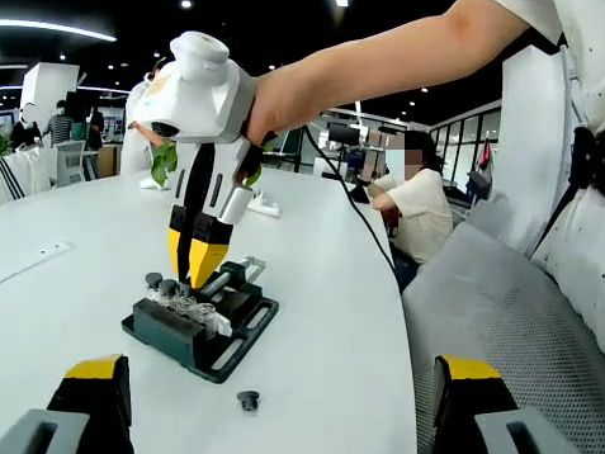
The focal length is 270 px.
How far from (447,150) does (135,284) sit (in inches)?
225.72

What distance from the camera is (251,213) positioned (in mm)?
737

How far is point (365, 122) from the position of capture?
544.5 cm

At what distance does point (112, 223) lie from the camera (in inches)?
19.66

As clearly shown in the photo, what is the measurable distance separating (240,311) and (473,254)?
0.32 meters

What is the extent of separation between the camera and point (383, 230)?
0.79m

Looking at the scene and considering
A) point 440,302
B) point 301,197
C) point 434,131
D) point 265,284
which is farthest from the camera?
point 434,131

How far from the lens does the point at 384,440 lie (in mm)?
166

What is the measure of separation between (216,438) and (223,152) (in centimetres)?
22.4

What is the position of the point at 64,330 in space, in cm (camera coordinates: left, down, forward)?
(26.1, 11.1, 19.0)

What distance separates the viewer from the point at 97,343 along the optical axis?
7.70 inches

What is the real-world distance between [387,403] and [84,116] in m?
4.21

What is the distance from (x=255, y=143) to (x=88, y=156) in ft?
11.14

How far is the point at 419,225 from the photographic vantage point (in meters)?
1.11

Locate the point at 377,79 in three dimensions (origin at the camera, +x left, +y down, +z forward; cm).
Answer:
(-6.6, -12.7, 19.9)

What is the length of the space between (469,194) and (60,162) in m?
3.15

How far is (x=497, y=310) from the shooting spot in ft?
0.78

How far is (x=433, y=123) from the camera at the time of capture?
5.23 meters

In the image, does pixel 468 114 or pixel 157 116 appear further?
pixel 468 114

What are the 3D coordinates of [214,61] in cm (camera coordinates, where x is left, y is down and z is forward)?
(5.3, -10.9, 14.3)

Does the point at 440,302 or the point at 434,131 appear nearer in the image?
the point at 440,302

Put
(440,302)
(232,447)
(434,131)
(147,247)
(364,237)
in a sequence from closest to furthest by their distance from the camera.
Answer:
1. (232,447)
2. (440,302)
3. (147,247)
4. (364,237)
5. (434,131)

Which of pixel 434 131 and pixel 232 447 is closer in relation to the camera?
pixel 232 447
